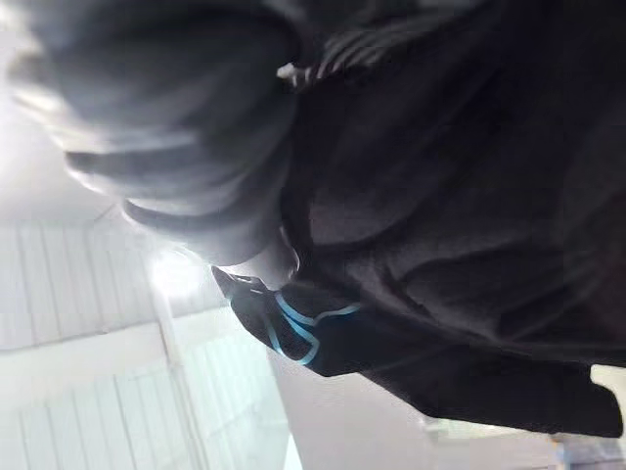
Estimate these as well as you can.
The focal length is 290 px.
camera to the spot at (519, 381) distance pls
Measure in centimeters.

15.9 centimeters.

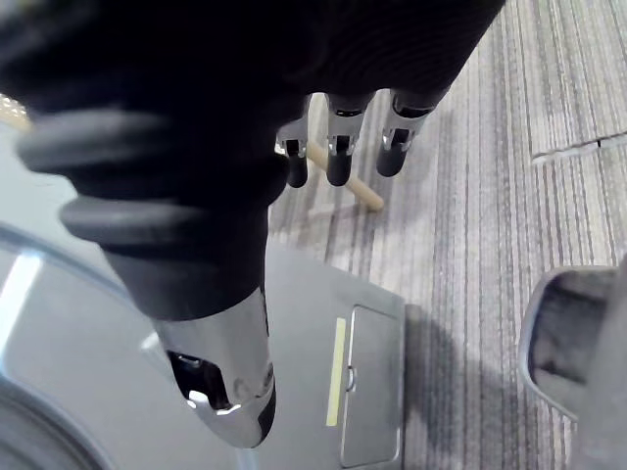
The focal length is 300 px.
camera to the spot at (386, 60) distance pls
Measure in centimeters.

6.7 centimeters.

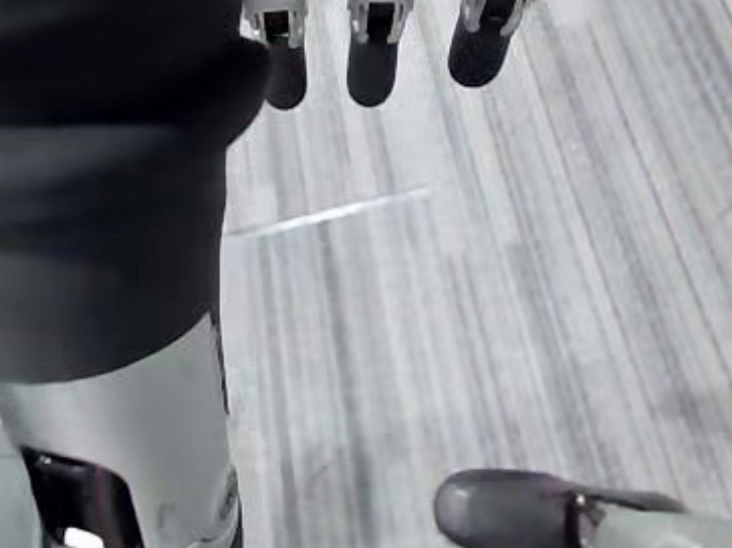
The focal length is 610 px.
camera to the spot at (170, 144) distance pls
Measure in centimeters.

5.9 centimeters.

